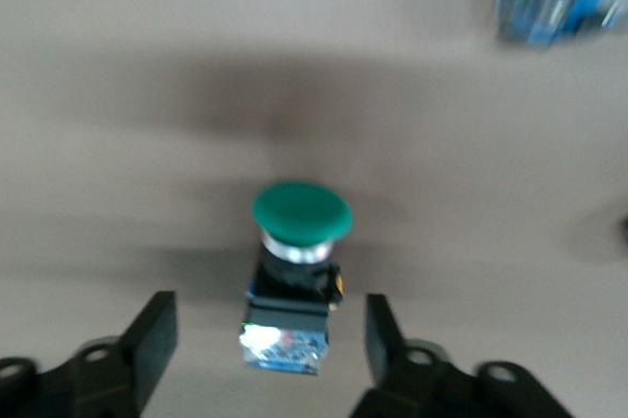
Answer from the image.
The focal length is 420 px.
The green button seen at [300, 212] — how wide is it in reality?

Approximately 1.5 inches.

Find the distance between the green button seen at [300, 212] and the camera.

Approximately 6.2 inches.

